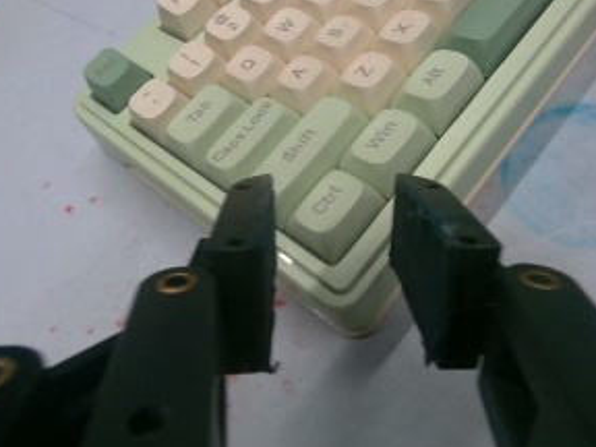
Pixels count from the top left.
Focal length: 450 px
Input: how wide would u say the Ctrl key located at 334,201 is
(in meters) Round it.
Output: 0.02 m
